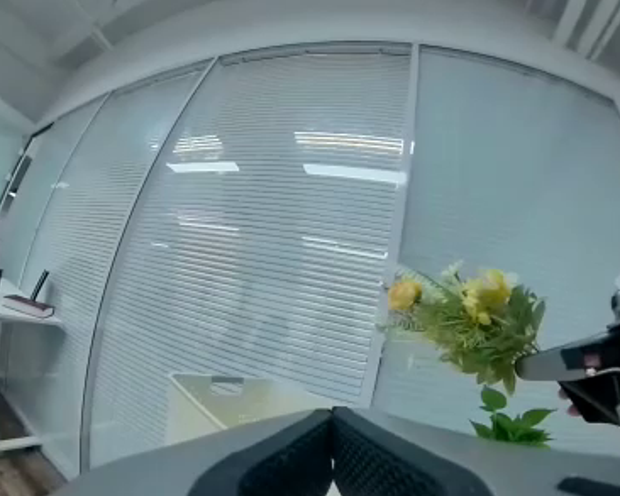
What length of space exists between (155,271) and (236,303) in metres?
0.39

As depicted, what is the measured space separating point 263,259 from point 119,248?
0.71 metres

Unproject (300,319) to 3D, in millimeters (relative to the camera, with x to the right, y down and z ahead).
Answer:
(-28, 201, 705)

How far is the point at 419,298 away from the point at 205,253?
77.4 cm

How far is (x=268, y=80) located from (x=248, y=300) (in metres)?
1.05

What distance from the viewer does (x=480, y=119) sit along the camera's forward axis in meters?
0.83

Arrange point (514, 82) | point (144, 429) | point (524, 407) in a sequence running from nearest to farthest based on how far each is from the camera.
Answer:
point (524, 407)
point (144, 429)
point (514, 82)

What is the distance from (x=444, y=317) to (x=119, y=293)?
1.14 meters

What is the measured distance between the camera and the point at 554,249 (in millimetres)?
603

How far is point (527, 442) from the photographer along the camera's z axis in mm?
300

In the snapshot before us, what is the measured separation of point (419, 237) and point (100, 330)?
1.26 meters

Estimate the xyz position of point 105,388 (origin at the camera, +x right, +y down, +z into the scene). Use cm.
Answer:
(-83.3, 52.5, 78.2)

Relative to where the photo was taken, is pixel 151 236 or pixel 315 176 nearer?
pixel 315 176

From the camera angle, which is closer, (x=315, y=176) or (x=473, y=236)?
(x=473, y=236)

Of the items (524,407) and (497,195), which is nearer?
(524,407)

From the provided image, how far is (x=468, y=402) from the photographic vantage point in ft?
1.72

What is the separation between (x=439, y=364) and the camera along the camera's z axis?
1.900ft

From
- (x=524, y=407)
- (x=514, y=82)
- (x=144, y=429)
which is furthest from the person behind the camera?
(x=514, y=82)

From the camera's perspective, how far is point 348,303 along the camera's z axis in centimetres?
68.9

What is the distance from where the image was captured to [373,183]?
81.1 centimetres

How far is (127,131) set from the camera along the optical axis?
1332 mm

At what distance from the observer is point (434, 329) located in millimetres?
243

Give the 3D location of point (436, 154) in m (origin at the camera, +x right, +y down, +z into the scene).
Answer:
(0.422, -0.330, 0.806)
